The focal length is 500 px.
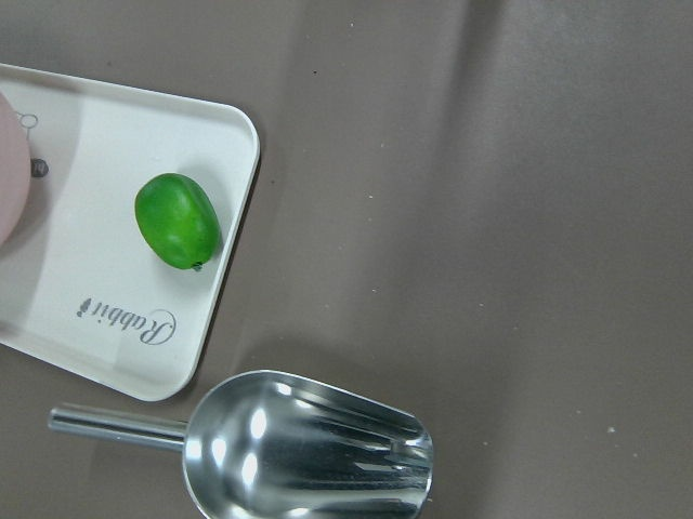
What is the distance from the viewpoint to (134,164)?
1.303 feet

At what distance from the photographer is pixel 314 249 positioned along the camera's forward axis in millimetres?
350

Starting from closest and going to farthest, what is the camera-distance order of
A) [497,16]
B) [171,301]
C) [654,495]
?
[654,495]
[497,16]
[171,301]

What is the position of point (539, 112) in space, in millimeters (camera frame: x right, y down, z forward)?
(124, -94, 323)

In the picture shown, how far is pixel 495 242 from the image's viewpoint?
320mm

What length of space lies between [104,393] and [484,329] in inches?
11.04

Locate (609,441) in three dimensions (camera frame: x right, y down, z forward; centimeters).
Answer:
(15.1, 10.6, 28.8)

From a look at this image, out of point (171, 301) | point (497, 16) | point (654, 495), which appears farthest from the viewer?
point (171, 301)

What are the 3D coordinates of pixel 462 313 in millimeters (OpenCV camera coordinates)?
(73, 35, 319)

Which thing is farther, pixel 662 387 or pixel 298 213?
pixel 298 213

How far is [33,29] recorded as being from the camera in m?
0.447

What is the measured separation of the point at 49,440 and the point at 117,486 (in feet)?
0.229

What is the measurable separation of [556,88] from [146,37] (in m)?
0.322

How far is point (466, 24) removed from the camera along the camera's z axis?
344 millimetres

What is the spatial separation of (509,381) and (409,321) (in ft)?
0.231

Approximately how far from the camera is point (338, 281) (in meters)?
0.342

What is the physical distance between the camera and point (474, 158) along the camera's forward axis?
13.00 inches

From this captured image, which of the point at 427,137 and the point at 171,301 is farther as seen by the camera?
the point at 171,301

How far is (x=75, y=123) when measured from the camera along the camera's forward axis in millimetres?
418

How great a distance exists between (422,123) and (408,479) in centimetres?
23.2

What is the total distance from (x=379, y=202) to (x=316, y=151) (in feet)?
0.200

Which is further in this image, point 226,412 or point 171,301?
point 171,301

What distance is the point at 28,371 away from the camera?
0.396 metres
